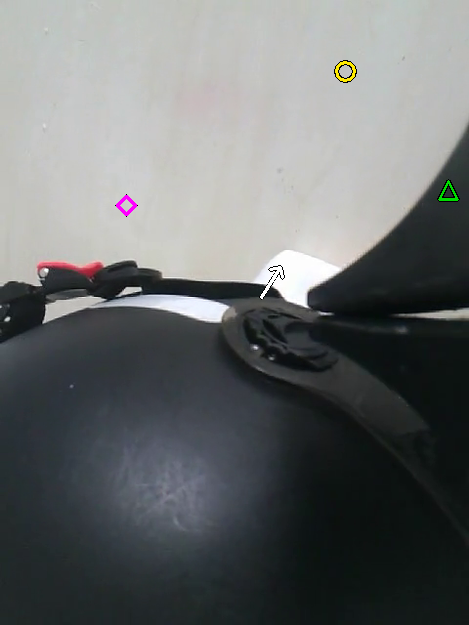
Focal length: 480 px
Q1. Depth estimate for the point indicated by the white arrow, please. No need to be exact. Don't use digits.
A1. forty centimetres

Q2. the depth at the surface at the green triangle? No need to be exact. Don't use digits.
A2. six centimetres

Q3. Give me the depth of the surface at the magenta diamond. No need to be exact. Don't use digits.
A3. fifty-one centimetres

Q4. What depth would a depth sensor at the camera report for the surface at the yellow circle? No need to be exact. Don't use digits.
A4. forty centimetres

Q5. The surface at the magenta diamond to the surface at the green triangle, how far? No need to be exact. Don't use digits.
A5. forty-eight centimetres

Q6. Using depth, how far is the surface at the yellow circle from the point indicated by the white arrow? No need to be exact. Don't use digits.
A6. seventeen centimetres

